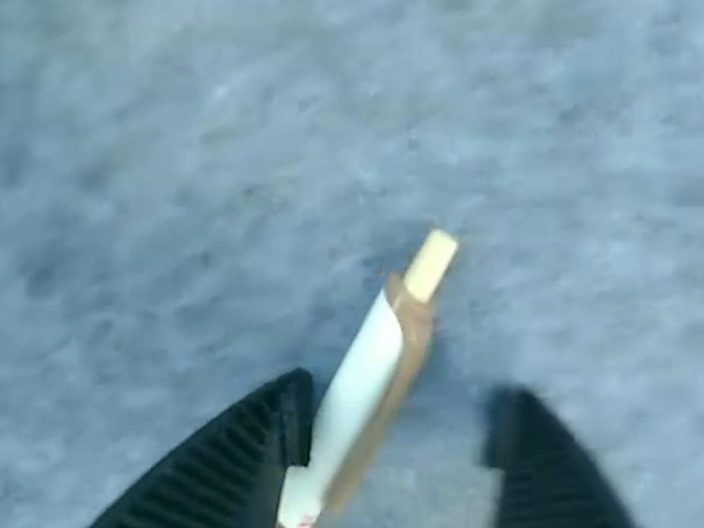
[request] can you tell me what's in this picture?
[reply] a slim white and brown stick-like object with a pale tip sits near two black gripper jaws, over a mottled bluish-grey surface.
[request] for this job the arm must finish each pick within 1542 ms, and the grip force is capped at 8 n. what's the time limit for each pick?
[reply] each pick has to be finished within 1542 ms.
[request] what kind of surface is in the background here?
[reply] it's a mottled bluish-grey surface.
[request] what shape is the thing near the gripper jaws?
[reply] it's long and thin, with a narrower, blunt tip at the far end.
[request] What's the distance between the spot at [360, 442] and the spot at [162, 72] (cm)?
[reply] The distance is about 7.6 centimetres.
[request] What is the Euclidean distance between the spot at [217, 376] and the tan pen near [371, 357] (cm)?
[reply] Straight line: 3.4 centimetres.
